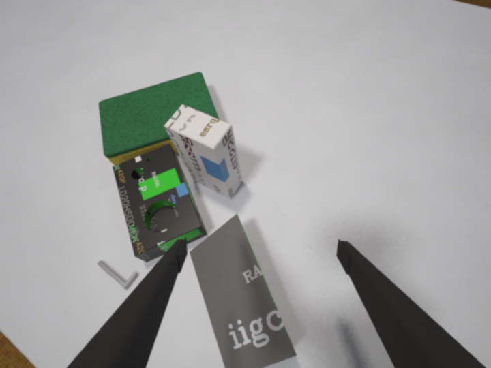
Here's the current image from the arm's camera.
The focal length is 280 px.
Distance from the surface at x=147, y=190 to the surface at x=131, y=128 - 7.0 centimeters
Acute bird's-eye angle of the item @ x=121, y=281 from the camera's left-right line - 35 deg
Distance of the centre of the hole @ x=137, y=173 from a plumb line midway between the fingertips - 14.4 centimeters
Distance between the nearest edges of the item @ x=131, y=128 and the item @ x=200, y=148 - 2.2 centimeters
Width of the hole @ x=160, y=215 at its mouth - 2.8 centimeters
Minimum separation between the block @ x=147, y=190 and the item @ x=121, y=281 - 1.1 centimeters
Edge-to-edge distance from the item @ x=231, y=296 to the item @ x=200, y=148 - 3.1 centimeters
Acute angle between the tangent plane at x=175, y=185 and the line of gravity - 90 deg
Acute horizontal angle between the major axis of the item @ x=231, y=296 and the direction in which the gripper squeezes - 67 deg
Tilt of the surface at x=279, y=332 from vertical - 50 deg
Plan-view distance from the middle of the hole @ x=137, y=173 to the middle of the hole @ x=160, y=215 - 4.9 centimeters
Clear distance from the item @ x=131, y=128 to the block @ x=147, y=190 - 0.4 centimeters
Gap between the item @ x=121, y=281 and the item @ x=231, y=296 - 4.5 centimeters
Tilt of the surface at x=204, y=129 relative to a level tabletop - 0 deg
